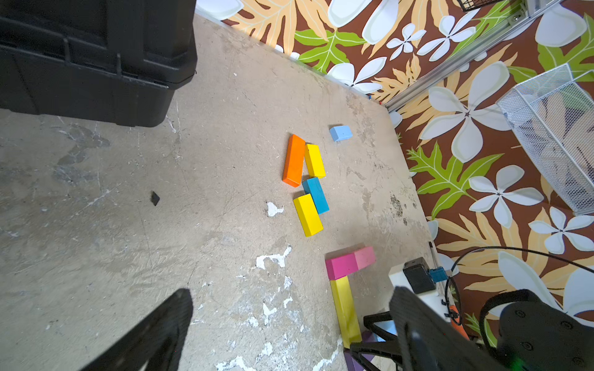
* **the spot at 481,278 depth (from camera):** 59 centimetres
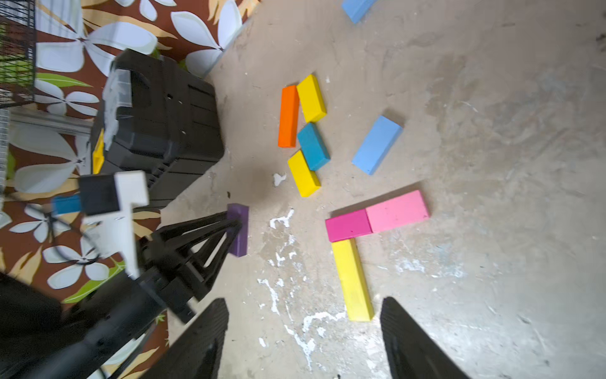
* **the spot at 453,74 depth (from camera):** 22 centimetres
